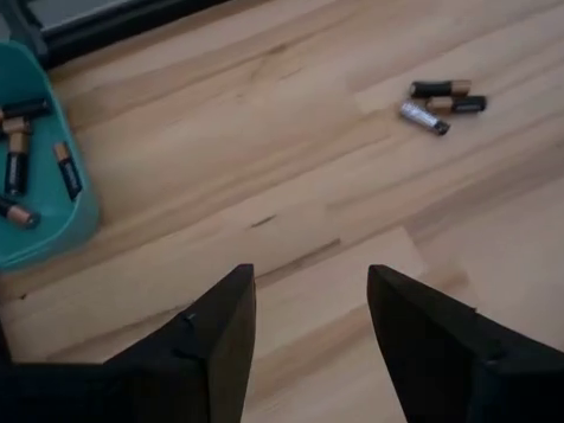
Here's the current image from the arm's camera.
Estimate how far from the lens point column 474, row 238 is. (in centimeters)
30.8 cm
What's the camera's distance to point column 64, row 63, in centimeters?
32.7 cm
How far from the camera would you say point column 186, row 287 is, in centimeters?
28.8 cm
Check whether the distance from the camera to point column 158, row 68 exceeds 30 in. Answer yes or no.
no
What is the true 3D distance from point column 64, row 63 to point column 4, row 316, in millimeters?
212 mm
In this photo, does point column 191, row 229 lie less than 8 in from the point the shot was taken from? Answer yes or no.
no
